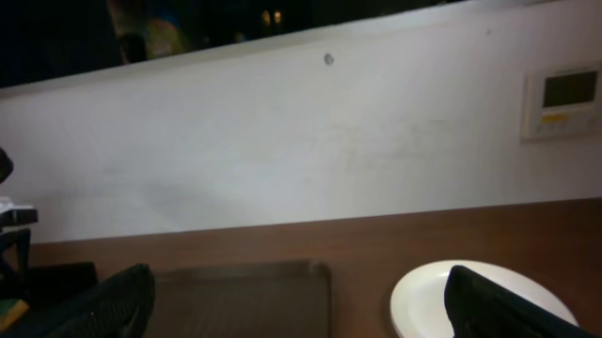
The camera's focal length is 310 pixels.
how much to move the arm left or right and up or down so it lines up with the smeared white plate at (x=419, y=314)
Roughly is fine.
Approximately 153 mm right and 262 mm down.
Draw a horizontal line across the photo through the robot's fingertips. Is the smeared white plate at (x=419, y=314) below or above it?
The smeared white plate at (x=419, y=314) appears below the robot's fingertips in the photo.
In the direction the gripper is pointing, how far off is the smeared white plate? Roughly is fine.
204 mm or so.
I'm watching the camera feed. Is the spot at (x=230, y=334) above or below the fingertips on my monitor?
In the picture, the spot at (x=230, y=334) is below the fingertips.
